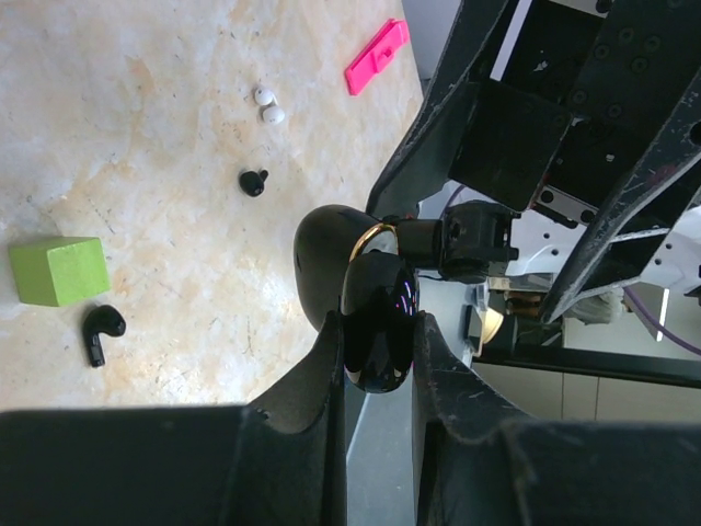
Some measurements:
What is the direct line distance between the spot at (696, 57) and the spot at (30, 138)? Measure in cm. About 27.2 centimeters.
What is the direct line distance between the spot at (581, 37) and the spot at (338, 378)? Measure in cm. About 17.8 centimeters.
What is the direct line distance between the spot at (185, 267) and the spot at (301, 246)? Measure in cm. About 17.6 centimeters.
